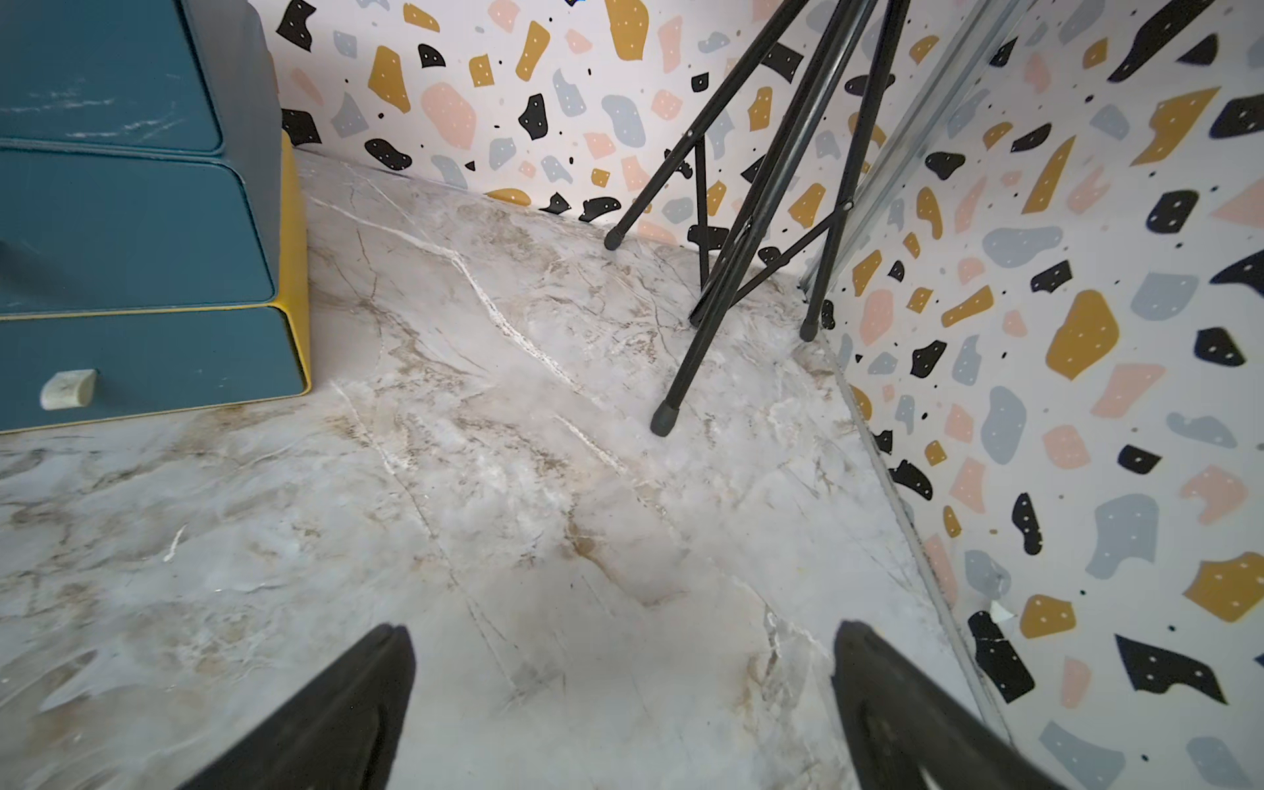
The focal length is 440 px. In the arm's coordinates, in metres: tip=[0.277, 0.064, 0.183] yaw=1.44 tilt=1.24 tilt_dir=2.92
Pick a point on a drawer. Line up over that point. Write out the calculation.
Drawer: at (120, 232)
Where the gripper would land: (538, 758)
Offset right in the picture ≈ -0.213 m
Offset up in the picture ≈ 0.145 m
Picture right, in the arm's axes = (cos(yaw), sin(yaw)) = (cos(1.44), sin(1.44)) = (0.130, 0.991)
Picture up, in the arm's axes = (-sin(yaw), cos(yaw)) = (-0.991, 0.130)
Move = offset right * picture right + offset up * picture up = -0.213 * (0.130, 0.991) + 0.145 * (-0.991, 0.130) = (-0.171, -0.192) m
Target = tip + move = (0.277, 0.064) + (-0.171, -0.192) = (0.106, -0.128) m
Length of the move = sqrt((-0.171)^2 + (-0.192)^2) = 0.257 m
Lined up before the move (within 0.02 m)? 0.257 >= 0.02, so no
